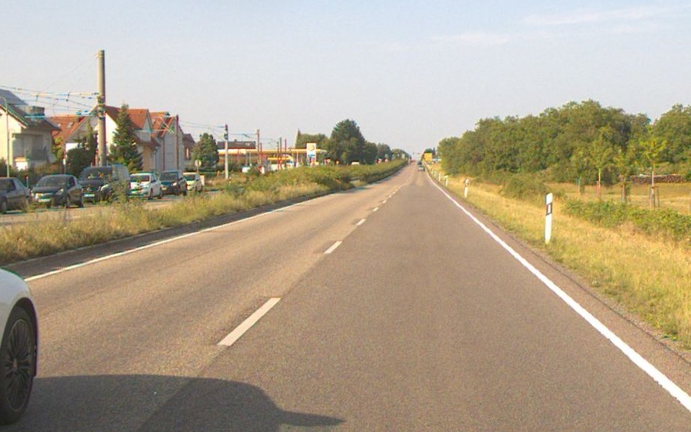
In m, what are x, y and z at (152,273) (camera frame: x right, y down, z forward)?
(-2.99, 0.85, 19.39)

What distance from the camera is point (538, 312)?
14387 millimetres

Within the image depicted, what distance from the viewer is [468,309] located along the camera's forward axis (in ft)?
47.8

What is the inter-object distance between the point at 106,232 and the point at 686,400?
16850mm

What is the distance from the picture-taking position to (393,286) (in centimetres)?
1767

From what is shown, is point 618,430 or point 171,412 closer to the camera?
point 618,430

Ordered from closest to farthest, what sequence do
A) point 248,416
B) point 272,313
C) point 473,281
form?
point 248,416 → point 272,313 → point 473,281

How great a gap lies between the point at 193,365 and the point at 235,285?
7.21 meters

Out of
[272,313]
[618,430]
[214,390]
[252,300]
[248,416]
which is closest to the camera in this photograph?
[618,430]

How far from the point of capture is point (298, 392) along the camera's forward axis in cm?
899

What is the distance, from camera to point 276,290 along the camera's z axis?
55.1ft

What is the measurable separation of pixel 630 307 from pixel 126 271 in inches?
332

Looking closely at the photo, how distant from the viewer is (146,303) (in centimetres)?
1512

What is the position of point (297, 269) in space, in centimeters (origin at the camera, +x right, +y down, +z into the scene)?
(-79, 84, 2057)

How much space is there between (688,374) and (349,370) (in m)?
2.77

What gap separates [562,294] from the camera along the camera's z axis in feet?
54.3

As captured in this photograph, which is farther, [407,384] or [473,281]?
[473,281]

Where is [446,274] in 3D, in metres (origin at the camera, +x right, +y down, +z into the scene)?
(1.64, 0.91, 19.70)

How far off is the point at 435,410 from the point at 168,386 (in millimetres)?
2078

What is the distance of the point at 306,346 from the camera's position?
1143 centimetres

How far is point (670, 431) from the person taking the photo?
7442 mm

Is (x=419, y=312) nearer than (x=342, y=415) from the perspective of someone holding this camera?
No

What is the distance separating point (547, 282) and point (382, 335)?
22.7 ft
